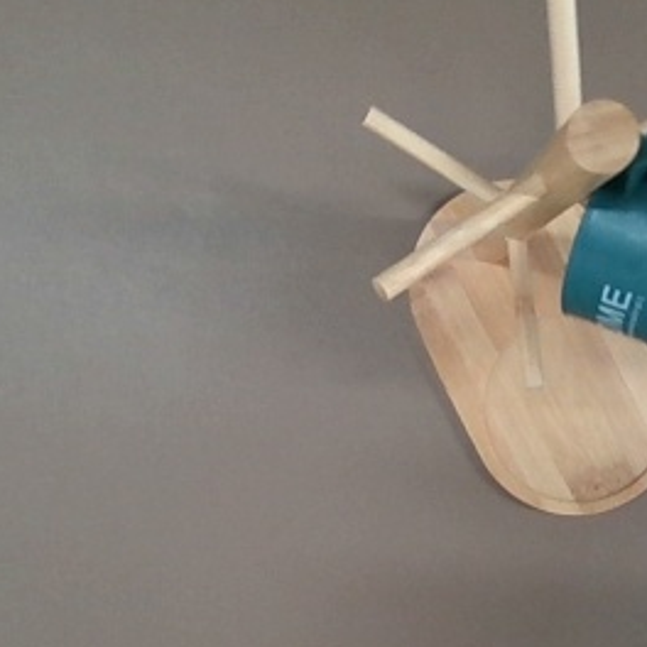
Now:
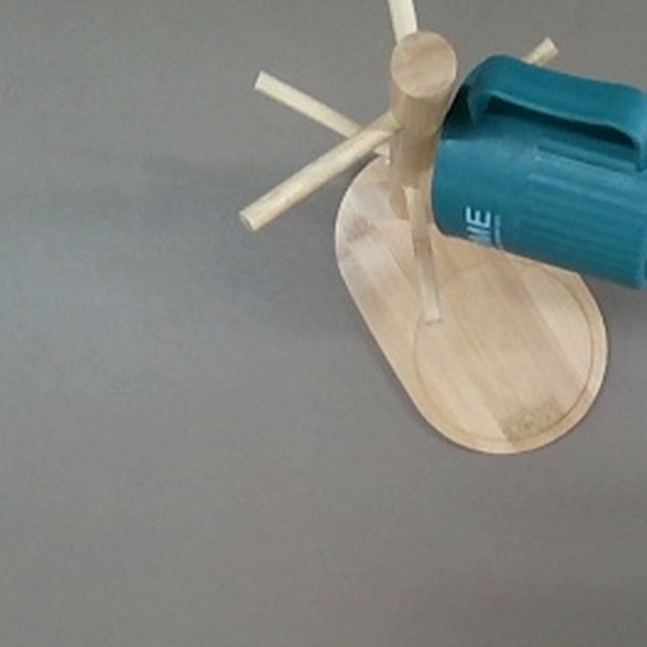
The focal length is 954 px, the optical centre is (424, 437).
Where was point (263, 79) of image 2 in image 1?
[374, 115]
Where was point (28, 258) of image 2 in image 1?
[78, 274]
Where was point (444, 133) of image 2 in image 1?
[592, 201]
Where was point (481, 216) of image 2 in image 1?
[620, 296]
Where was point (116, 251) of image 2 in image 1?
[174, 273]
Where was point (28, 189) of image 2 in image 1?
[83, 200]
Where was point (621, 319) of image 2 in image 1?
out of view
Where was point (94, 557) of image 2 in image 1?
[127, 596]
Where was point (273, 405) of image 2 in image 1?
[329, 447]
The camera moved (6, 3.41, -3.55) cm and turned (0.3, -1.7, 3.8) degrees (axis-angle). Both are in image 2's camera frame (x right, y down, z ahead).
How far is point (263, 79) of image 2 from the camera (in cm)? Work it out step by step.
Match in image 1: (374, 115)
Lens distortion: small
Corrected for the turn = (374, 115) rotated by (-0.3, 1.7, -3.8) degrees = (381, 124)
Disparity in x = 381 − 263 = 118 px
Pixels from centre = 381 − 424 = -43 px
Depth = (focal length × move right − pixels from centre × move ahead) ÷ disparity = (954 × 6 − (-43) × (-3.55)) ÷ 118 = (5724 − 152.65) ÷ 118 = 5571.35 ÷ 118 = 47.2 cm
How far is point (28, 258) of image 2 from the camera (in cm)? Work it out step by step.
Match in image 1: (78, 274)
Lens distortion: small
Corrected for the turn = (78, 274) rotated by (-0.3, 1.7, -3.8) degrees = (100, 303)
Disparity in x = 100 − 28 = 72 px
Pixels from centre = 100 − 424 = -324 px
Depth = (focal length × move right − pixels from centre × move ahead) ÷ disparity = (954 × 6 − (-324) × (-3.55)) ÷ 72 = (5724 − 1150.2) ÷ 72 = 4573.8 ÷ 72 = 63.5 cm
